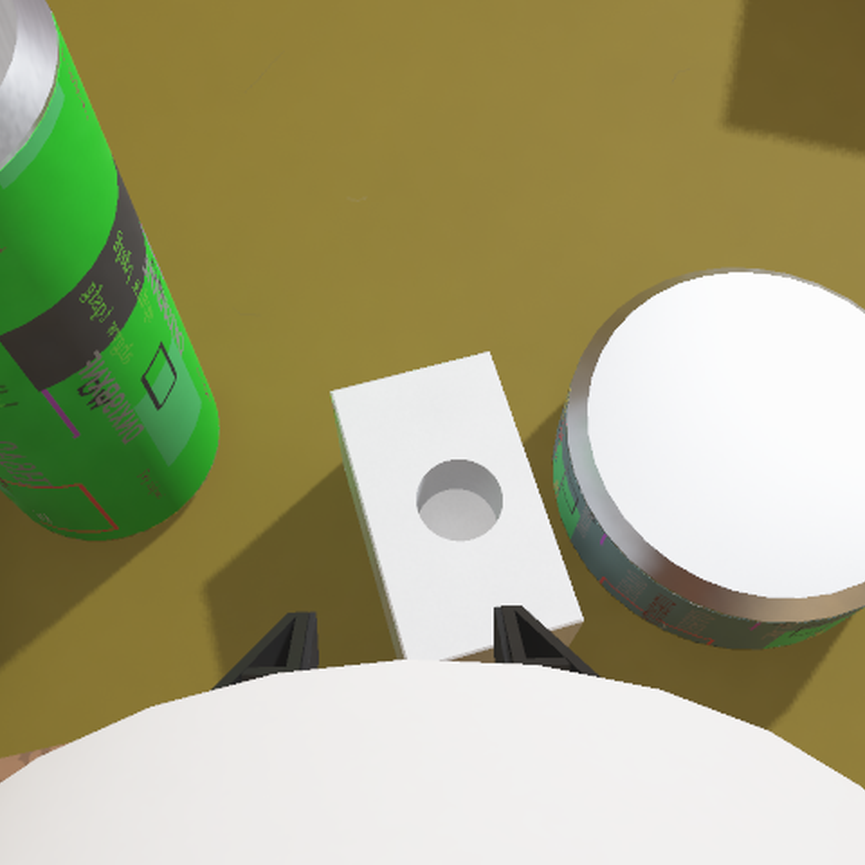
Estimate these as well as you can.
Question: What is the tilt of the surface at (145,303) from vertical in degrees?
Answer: 0 degrees

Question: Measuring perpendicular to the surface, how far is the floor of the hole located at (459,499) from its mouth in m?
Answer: 0.018 m

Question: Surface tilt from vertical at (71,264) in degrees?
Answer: 0 degrees

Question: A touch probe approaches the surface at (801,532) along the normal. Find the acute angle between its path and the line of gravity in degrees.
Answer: 0 degrees

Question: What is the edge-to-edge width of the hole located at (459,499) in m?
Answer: 0.018 m

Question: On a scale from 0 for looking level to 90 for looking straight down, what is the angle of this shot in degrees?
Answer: 66 degrees

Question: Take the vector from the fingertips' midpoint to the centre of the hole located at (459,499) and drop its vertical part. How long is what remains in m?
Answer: 0.042 m

